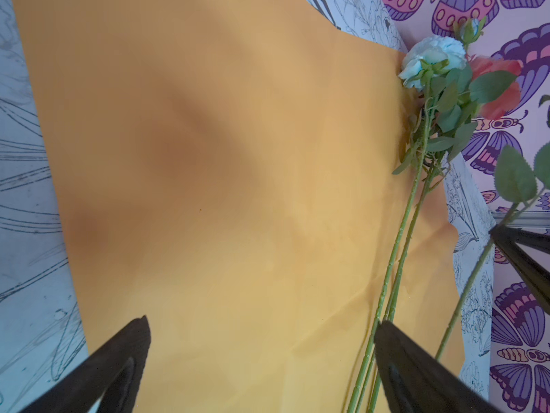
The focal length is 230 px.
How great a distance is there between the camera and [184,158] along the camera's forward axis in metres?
0.155

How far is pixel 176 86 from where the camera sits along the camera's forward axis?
0.502ft

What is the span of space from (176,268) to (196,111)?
0.336ft

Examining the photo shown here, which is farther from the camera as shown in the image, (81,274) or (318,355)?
(318,355)

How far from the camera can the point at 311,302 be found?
22.7 cm

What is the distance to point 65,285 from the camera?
0.114 m

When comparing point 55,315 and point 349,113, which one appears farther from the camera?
point 349,113

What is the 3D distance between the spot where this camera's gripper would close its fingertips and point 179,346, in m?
0.085

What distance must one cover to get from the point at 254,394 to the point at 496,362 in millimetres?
801

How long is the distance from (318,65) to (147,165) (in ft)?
0.669

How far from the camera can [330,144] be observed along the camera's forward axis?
0.836 feet

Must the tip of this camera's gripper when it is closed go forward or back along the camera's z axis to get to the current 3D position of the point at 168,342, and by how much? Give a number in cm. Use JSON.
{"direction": "forward", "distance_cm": 5.0}

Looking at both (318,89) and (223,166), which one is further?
(318,89)

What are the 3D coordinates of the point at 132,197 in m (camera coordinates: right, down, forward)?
(-0.086, -0.005, 0.134)

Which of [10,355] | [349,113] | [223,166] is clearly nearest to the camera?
[10,355]

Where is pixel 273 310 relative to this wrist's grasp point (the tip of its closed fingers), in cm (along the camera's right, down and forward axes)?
(0.5, 3.3, 10.2)

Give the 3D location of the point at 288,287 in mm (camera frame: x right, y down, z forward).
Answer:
(11, 67, 209)

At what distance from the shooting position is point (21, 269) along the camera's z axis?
0.104 metres

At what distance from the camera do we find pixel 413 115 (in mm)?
375

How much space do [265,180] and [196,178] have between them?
6.0 cm

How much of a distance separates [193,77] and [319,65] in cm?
15.0

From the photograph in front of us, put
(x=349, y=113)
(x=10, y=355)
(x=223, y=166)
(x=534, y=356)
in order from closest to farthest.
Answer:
(x=10, y=355), (x=223, y=166), (x=349, y=113), (x=534, y=356)

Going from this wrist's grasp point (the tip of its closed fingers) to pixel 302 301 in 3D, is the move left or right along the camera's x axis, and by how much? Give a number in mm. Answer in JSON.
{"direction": "right", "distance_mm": 31}

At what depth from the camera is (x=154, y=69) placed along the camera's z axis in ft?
0.474

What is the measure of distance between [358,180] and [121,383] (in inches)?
10.72

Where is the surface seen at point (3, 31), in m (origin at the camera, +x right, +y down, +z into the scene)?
(-0.132, -0.080, 0.102)

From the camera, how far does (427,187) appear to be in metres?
0.355
